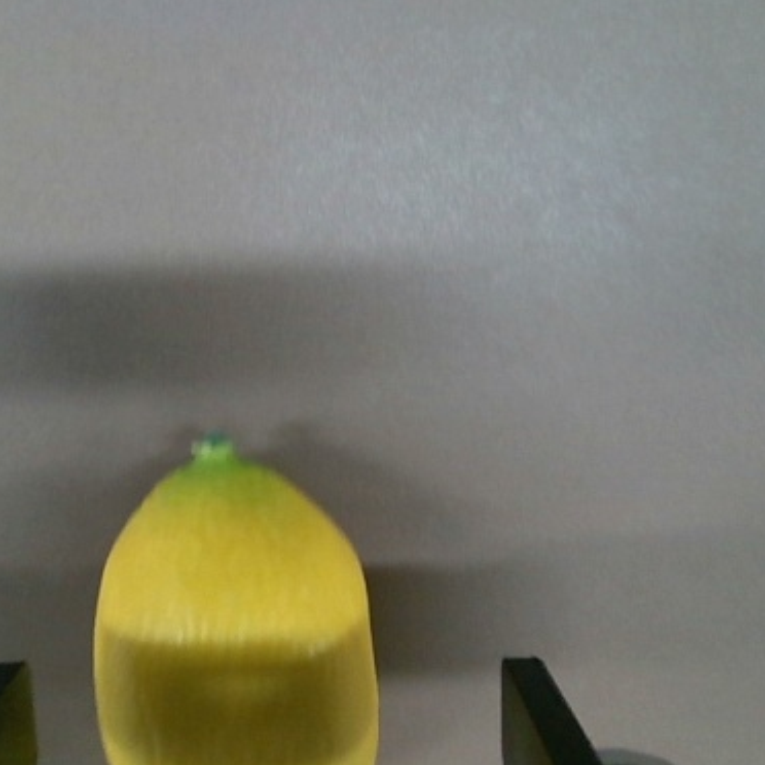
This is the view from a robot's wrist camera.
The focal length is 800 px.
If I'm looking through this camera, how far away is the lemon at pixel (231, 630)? Estimated at 0.149 m.
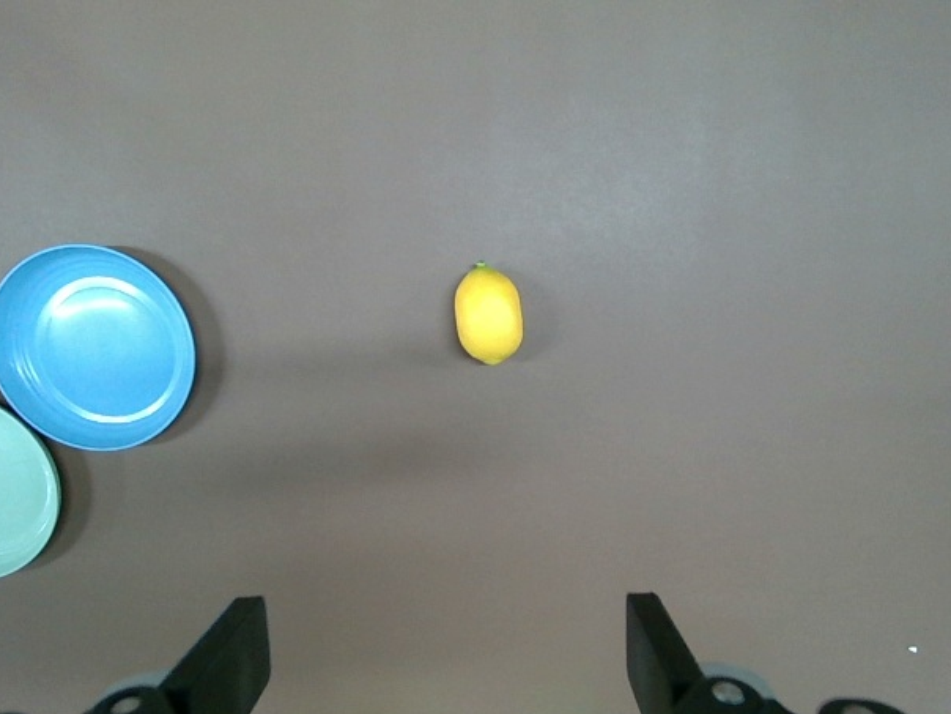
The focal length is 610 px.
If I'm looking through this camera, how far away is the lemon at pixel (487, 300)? Estimated at 0.530 m.
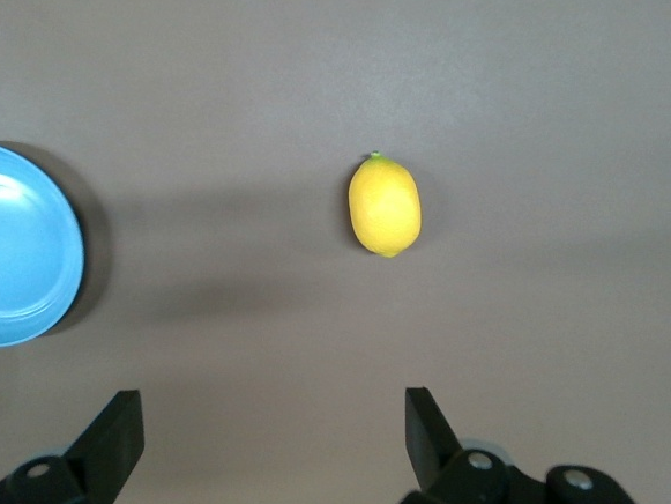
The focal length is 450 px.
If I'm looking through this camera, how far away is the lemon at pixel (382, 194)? Estimated at 0.371 m.
